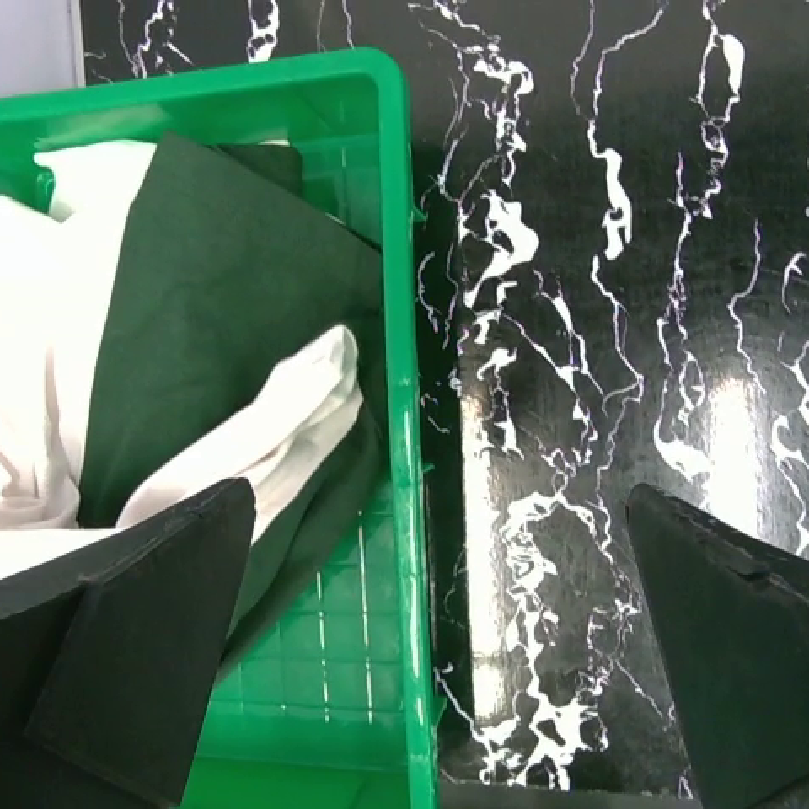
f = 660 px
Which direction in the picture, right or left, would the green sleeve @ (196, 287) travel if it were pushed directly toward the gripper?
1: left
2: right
2
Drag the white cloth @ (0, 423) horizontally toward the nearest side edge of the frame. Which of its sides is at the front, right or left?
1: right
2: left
2
